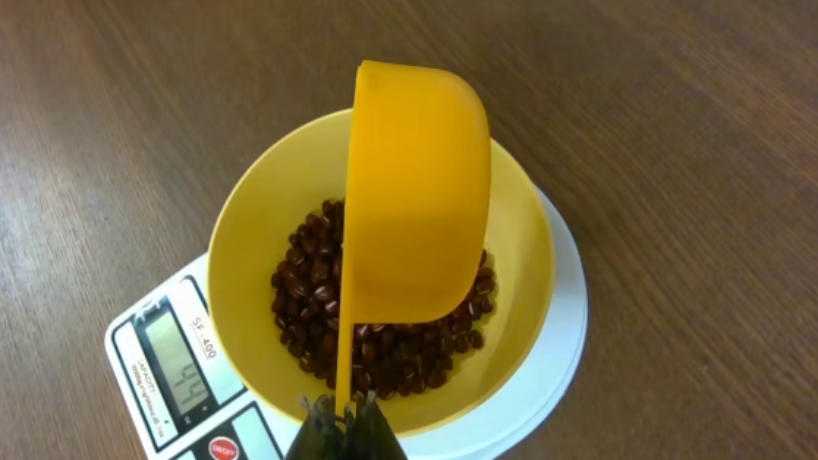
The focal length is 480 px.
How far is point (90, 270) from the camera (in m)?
0.281
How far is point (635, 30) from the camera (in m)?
0.269
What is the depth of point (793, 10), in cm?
25.6
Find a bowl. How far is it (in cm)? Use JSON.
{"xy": [295, 176], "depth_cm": 19.6}
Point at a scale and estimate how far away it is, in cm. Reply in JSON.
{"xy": [214, 437], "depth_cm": 21.7}
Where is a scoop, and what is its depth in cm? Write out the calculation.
Location: (419, 132)
Opposite edges: (344, 237), (481, 247)
Size in pixels = √((481 − 344)² + (247 − 237)²) = 137 px
Physical size ≈ 3.4 cm
Distance = focal length × physical size ÷ size in pixels = 480 × 3.4 ÷ 137 = 11.9 cm
